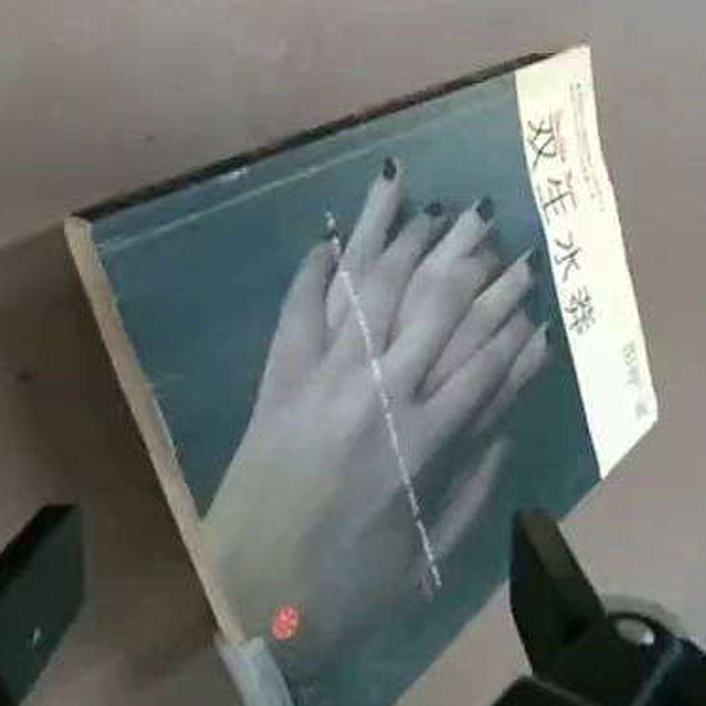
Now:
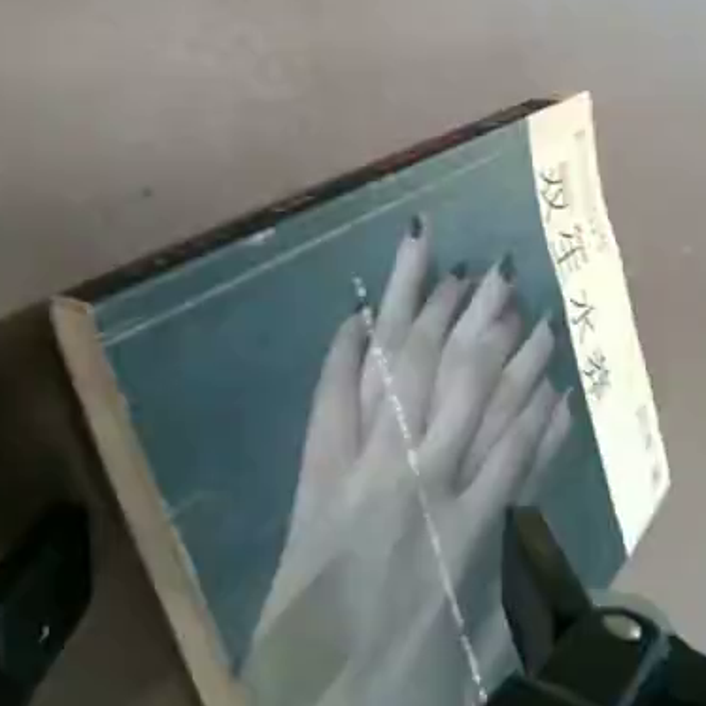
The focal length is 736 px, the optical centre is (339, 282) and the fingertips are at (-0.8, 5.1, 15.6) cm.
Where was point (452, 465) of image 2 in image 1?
[415, 377]
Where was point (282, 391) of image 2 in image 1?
[252, 301]
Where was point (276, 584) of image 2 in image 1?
[240, 451]
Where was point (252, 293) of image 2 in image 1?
[225, 221]
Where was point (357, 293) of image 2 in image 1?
[327, 224]
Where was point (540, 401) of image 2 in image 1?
[514, 330]
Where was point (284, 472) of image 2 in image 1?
[250, 366]
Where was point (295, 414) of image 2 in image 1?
[263, 321]
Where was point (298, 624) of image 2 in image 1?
[258, 486]
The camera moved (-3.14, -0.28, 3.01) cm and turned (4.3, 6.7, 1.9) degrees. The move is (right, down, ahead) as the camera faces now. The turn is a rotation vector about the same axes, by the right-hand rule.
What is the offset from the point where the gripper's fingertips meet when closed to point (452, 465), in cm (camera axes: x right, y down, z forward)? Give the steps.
Match in image 1: (415, 377)
Lens distortion: small
Corrected for the turn = (415, 377) rotated by (-4.3, -6.7, -1.9) degrees = (333, 432)
Parallax in x = 333 - 452 = -119 px
Pixels from centre = 333 - 339 = -6 px
Depth = (focal length * move right - pixels from centre * move ahead) / parallax = (736 * (-3.14) - (-6) * 3.01) / (-119) = (-2311.04 - (-18.06)) / (-119) = -2292.98 / (-119) = 19.3 cm
Right of the camera = (x - centre x) * depth / focal length = (452 - 339) * 19.3 / 736 = 3.0 cm
Down from the camera = (y - centre y) * depth / focal length = (465 - 282) * 19.3 / 736 = 4.8 cm
From the fingertips = (right, down, depth) - fingertips = (3.0, 4.8, 19.3) - (-0.8, 5.1, 15.6) = (3.8, -0.3, 3.7) cm
Between the fingers? no
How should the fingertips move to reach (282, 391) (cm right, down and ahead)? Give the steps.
Match in image 1: (252, 301)
Lens distortion: small
Corrected for the turn = (252, 301) rotated by (-4.3, -6.7, -1.9) degrees = (164, 362)
Parallax in x = 164 - 282 = -118 px
Pixels from centre = 164 - 339 = -175 px
Depth = (focal length * move right - pixels from centre * move ahead) / parallax = (736 * (-3.14) - (-175) * 3.01) / (-118) = (-2311.04 - (-526.75)) / (-118) = -1784.29 / (-118) = 15.1 cm
Right of the camera = (x - centre x) * depth / focal length = (282 - 339) * 15.1 / 736 = -1.2 cm
Down from the camera = (y - centre y) * depth / focal length = (391 - 282) * 15.1 / 736 = 2.2 cm
From the fingertips = (right, down, depth) - fingertips = (-1.2, 2.2, 15.1) - (-0.8, 5.1, 15.6) = (-0.4, -2.9, -0.5) cm
Between the fingers? no
